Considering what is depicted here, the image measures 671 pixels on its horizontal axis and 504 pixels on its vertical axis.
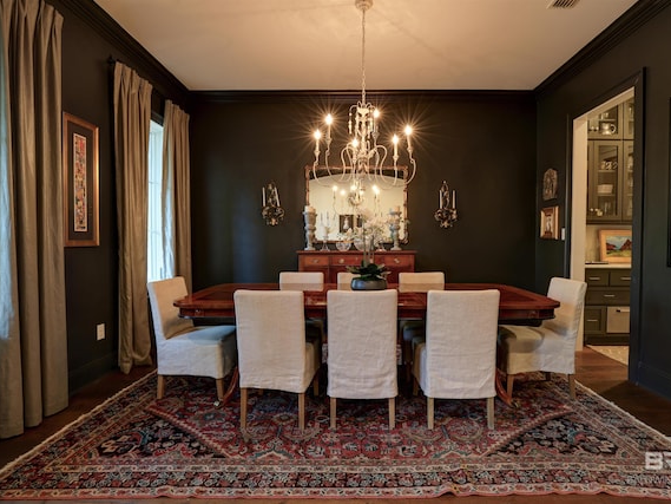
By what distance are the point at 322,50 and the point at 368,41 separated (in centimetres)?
45

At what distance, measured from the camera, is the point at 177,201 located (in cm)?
424

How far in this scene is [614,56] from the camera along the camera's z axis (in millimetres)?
3207

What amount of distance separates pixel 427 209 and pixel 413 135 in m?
0.93

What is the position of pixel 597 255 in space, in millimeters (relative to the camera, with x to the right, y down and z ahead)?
(3181, 44, 4566)

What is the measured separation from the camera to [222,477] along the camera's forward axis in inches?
72.8

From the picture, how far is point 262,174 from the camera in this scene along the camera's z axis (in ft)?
15.7

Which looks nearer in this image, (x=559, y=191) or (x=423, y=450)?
(x=423, y=450)

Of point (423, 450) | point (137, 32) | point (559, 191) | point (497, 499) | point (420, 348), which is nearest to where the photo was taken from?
point (497, 499)

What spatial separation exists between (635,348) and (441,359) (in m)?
1.93

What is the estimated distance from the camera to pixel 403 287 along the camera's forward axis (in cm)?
304

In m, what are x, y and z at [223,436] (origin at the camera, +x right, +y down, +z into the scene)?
(-0.64, 1.06, 2.24)

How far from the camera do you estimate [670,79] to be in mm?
2633

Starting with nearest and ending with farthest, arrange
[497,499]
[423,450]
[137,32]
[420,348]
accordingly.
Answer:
[497,499]
[423,450]
[420,348]
[137,32]

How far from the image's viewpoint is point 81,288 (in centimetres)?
296

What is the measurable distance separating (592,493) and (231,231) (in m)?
4.20

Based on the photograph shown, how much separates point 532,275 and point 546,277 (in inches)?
12.5

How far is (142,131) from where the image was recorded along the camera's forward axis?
11.6 ft

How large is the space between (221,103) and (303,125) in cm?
105

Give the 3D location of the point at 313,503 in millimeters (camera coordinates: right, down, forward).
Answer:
(-95, 1087, 1665)

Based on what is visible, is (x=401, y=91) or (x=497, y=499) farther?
(x=401, y=91)

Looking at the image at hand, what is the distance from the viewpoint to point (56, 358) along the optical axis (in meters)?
2.50

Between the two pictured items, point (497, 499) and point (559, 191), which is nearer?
point (497, 499)
